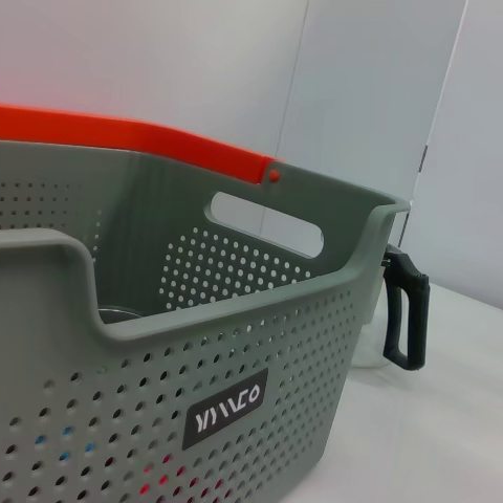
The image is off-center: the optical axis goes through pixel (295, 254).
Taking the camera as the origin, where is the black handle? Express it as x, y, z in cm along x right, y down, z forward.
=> [9.9, 1.8, 59.4]
